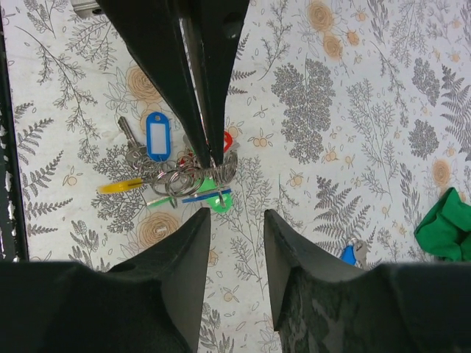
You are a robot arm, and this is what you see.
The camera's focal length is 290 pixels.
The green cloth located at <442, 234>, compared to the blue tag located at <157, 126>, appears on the right side in the image.
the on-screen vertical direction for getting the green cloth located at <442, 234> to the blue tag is up
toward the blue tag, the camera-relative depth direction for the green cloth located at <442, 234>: closer
